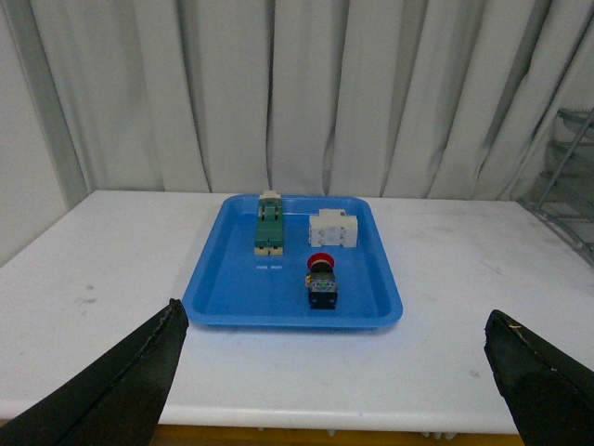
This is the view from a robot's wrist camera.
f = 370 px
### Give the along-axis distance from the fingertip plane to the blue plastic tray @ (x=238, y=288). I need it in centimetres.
~32.5 cm

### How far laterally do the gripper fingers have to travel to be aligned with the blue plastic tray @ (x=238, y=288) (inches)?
left: 3.5 in

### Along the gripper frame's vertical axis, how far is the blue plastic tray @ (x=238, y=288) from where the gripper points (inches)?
down: 10.2 in

